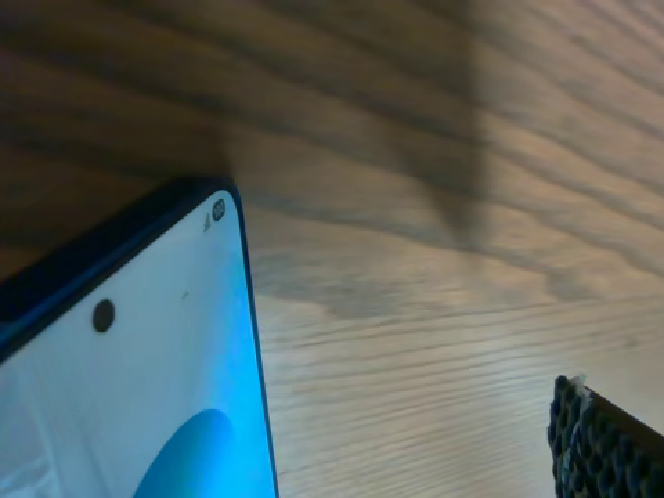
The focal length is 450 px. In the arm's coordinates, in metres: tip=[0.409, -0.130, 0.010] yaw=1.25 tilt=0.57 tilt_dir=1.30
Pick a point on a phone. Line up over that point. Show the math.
Phone: pixel (43, 430)
Going straight down, the gripper lands at: (334, 354)
Error right in the picture: about -0.049 m
Error up in the picture: about 0.036 m (measured parallel to the ground, though from here the point appears below the landing spot)
Picture right, in the arm's axes = (cos(yaw), sin(yaw)) = (cos(1.25), sin(1.25)) = (0.315, 0.949)
Picture up, in the arm's axes = (-sin(yaw), cos(yaw)) = (-0.949, 0.315)
Move = error right * picture right + error up * picture up = -0.049 * (0.315, 0.949) + 0.036 * (-0.949, 0.315) = (-0.050, -0.035) m
Goal = tip + move = (0.409, -0.130) + (-0.050, -0.035) = (0.359, -0.165) m
Distance to move = sqrt((-0.050)^2 + (-0.035)^2) = 0.061 m
Lined up before moving (within 0.02 m)? 0.061 >= 0.02, so no
